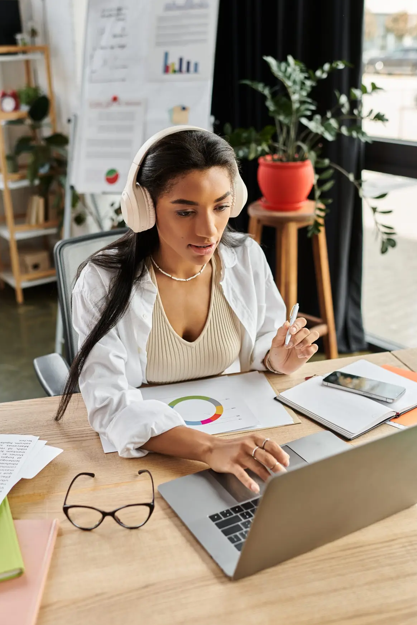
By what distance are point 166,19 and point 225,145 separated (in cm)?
182

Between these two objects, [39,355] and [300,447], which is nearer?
[300,447]

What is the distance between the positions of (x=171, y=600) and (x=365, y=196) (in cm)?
207

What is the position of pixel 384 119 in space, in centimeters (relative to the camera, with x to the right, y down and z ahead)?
(67, -73, 237)

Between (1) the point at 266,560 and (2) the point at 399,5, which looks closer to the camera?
(1) the point at 266,560

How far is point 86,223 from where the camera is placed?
13.2ft

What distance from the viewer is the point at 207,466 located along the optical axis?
43.5 inches

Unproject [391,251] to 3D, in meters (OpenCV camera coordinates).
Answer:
(0.95, -0.32, 3.27)

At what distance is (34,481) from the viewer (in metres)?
1.07

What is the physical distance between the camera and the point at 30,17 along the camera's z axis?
13.2 ft

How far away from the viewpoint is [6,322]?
3844 mm

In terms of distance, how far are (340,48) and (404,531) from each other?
2309mm

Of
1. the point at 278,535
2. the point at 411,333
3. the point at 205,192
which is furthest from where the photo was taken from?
the point at 411,333

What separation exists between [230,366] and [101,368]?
0.46 m

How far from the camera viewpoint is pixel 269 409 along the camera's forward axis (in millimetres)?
1289

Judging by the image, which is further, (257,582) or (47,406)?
(47,406)

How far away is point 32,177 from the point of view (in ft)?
12.5

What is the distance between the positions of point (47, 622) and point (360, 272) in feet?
8.33

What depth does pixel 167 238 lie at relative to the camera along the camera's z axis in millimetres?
1312

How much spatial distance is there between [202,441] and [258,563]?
29cm

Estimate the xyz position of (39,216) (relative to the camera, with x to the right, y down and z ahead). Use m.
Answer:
(-1.10, -0.63, 4.09)

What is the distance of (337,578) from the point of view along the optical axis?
86 cm

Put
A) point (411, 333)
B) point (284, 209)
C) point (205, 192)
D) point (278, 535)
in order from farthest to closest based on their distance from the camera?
point (411, 333) → point (284, 209) → point (205, 192) → point (278, 535)
